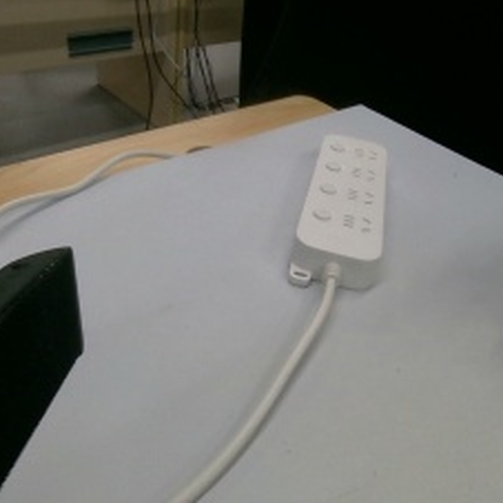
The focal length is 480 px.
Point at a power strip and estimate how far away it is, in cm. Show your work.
Pixel: (340, 231)
Opposite edges: (305, 207), (381, 222)
Size in the image = √((381 - 305)² + (222 - 207)²) = 77 px
True size ≈ 6.3 cm
Distance from the camera = focal length · true size / size in the image = 480 · 6.3 / 77 = 39.3 cm
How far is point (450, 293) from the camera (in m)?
0.381
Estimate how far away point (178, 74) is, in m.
1.641
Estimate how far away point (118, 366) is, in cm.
29.6
